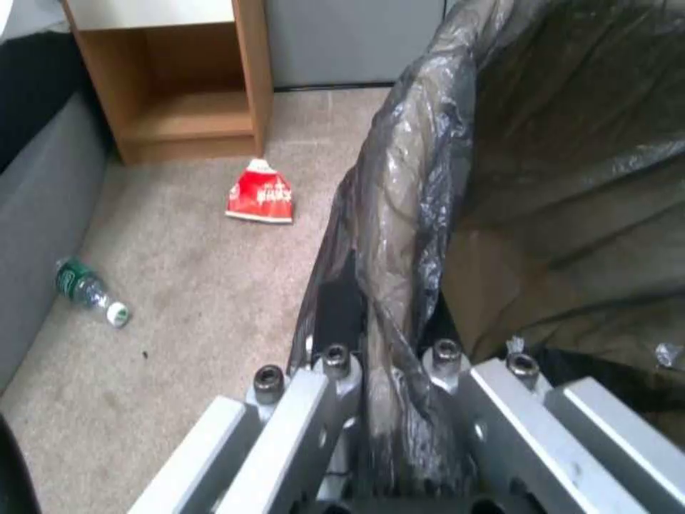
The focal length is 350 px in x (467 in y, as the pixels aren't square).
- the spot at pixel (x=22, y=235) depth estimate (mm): 627
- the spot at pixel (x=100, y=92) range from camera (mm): 876
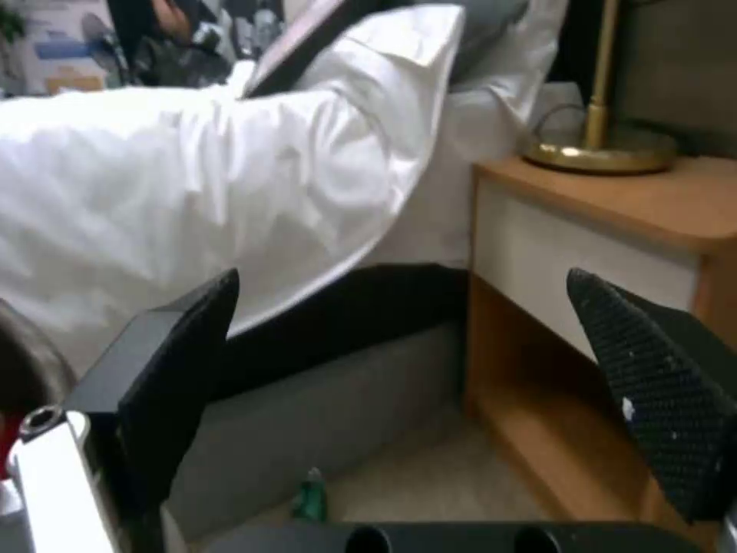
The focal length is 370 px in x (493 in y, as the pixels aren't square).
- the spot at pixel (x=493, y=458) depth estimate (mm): 758
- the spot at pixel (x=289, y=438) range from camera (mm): 658
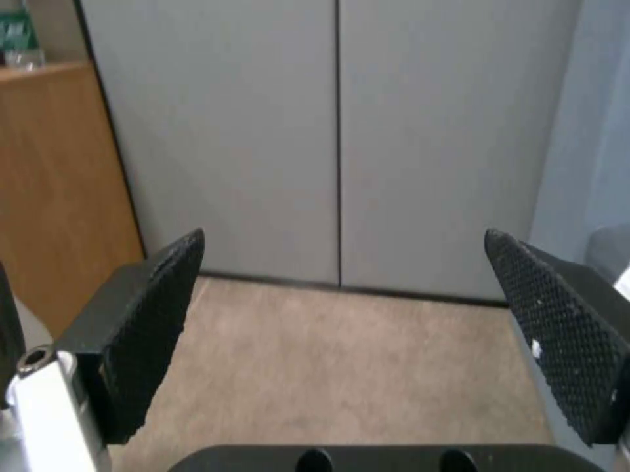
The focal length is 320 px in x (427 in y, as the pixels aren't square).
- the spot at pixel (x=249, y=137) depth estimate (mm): 728
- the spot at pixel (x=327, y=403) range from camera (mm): 587
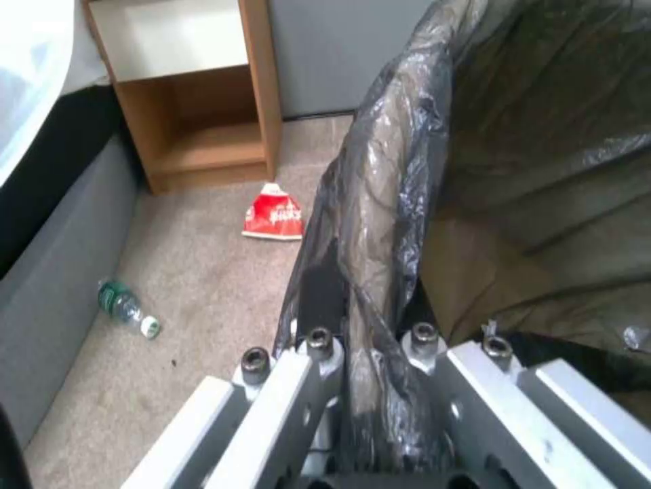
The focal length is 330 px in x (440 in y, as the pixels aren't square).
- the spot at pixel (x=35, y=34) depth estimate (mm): 583
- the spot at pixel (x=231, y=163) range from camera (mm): 1042
